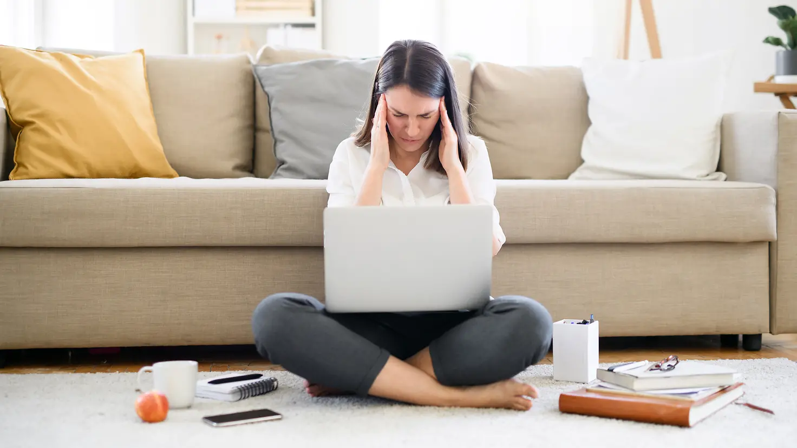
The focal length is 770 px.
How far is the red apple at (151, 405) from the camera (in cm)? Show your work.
Opposite edges: (134, 407), (168, 407)
Physical span ≈ 6.4 cm
Span in the image = 168 − 134 = 34 px
Distance from the camera = focal length × physical span ÷ span in the image = 770 × 6.4 ÷ 34 = 144.9 cm
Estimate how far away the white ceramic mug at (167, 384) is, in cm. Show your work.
Opposite edges: (137, 384), (196, 384)
Physical span ≈ 11.6 cm
Span in the image = 196 − 137 = 59 px
Distance from the camera = focal length × physical span ÷ span in the image = 770 × 11.6 ÷ 59 = 151.4 cm
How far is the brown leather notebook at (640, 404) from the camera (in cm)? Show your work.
Opposite edges: (558, 404), (738, 399)
Physical span ≈ 33.7 cm
Span in the image = √((738 − 558)² + (404 − 399)²) = 180 px
Distance from the camera = focal length × physical span ÷ span in the image = 770 × 33.7 ÷ 180 = 144.2 cm
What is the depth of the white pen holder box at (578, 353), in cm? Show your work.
Opposite edges: (575, 319), (575, 382)
Physical span ≈ 14.6 cm
Span in the image = 382 − 319 = 63 px
Distance from the camera = focal length × physical span ÷ span in the image = 770 × 14.6 ÷ 63 = 178.4 cm
